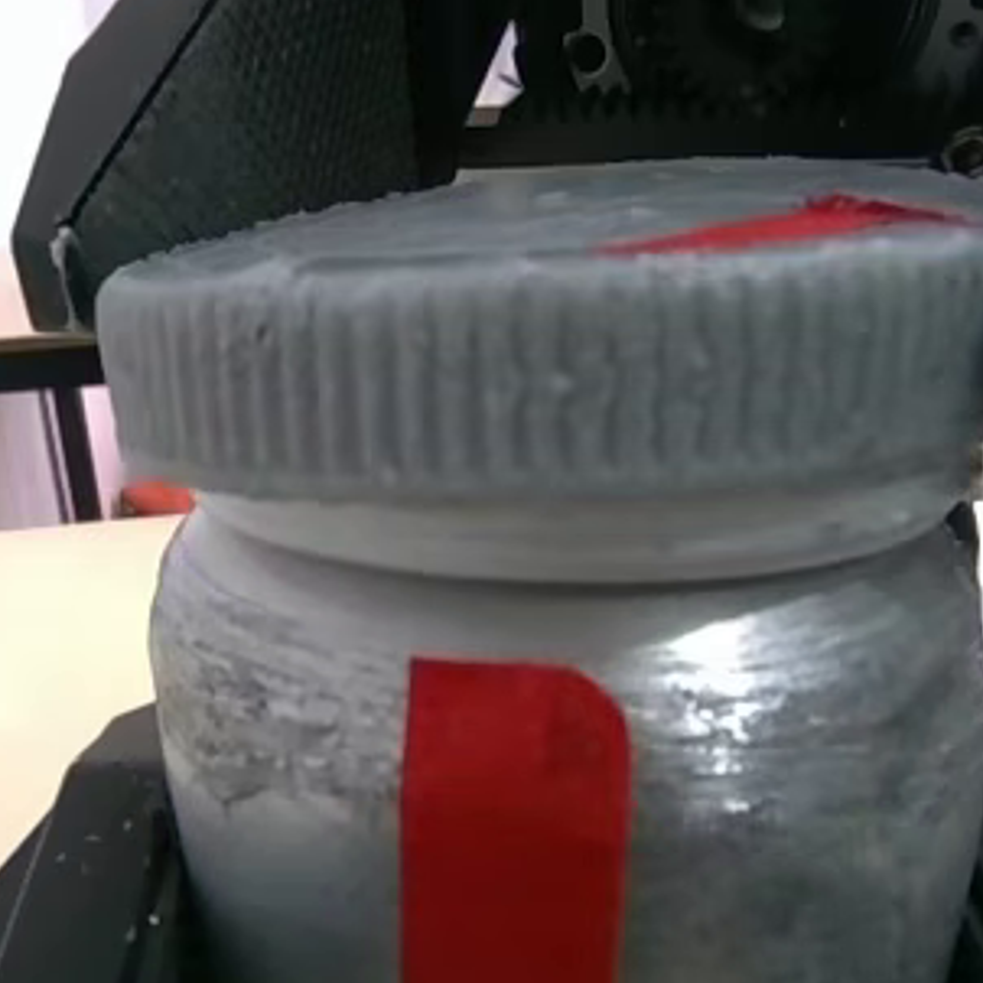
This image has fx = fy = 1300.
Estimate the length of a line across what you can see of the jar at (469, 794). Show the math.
Real size ≈ 4.2 cm
Endpoints: (174, 794), (981, 794)
Apparent size = 981 - 174 = 807 px
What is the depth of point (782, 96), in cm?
12.7
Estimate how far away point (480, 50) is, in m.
0.127
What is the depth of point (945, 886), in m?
0.065
